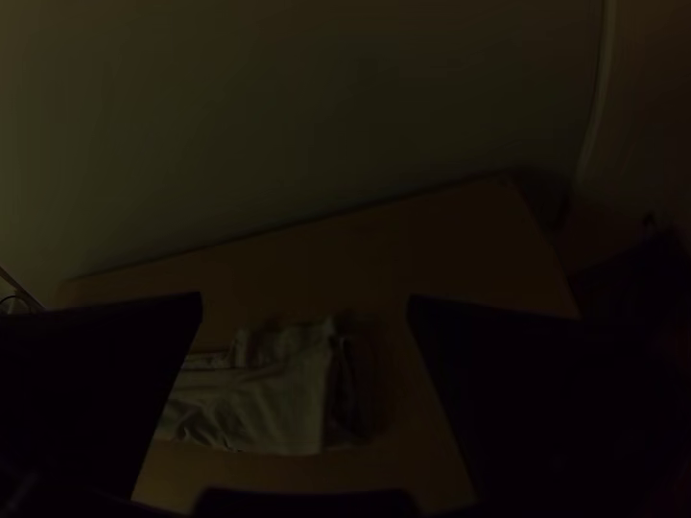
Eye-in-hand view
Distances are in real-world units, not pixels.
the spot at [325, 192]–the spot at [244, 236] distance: 0.20 m.
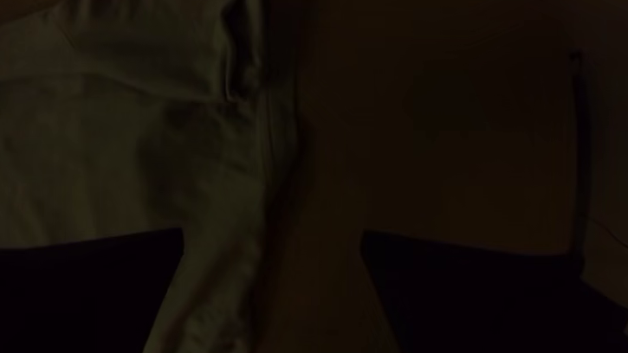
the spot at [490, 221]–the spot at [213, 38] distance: 0.28 m.
